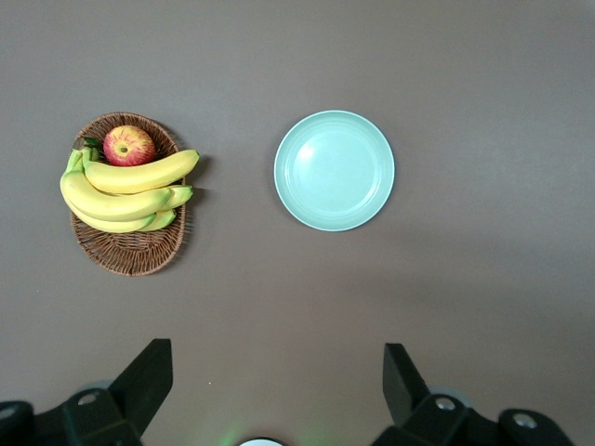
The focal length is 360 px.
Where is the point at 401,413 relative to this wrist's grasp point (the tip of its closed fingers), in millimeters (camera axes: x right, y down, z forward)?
(45, 2, -41)

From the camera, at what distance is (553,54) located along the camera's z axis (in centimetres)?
57.1

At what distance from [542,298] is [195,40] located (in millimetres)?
749

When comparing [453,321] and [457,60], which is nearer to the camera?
[457,60]

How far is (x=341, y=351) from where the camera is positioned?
67.3 centimetres

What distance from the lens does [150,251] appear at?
65.1 centimetres

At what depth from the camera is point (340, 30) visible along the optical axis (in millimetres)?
583

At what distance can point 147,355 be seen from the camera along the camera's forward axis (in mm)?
133

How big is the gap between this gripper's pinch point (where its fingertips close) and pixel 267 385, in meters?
0.586

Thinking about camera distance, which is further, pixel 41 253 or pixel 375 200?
pixel 41 253

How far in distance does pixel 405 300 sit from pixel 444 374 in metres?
0.165

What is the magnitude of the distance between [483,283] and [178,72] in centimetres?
64.4

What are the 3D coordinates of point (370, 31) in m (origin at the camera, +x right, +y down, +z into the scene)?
(0.114, -0.318, 0.581)

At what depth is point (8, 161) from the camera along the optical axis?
650 mm

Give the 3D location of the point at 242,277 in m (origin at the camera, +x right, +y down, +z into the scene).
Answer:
(-0.107, 0.092, 0.660)

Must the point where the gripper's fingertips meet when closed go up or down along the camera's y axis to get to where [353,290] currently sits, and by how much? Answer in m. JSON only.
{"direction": "down", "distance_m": 0.052}

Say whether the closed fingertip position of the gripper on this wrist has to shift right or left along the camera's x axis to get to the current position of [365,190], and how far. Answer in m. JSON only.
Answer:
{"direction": "right", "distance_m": 0.122}

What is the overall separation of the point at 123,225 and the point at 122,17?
0.351 metres

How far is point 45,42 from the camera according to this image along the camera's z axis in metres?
0.611

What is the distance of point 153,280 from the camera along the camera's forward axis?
2.206 ft

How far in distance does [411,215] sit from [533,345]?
332 millimetres

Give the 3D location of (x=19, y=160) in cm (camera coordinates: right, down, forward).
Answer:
(-50.9, -12.1, 64.8)

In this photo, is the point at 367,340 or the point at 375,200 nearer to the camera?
the point at 375,200

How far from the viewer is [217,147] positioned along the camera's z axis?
62.4 cm

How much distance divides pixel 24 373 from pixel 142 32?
27.51 inches
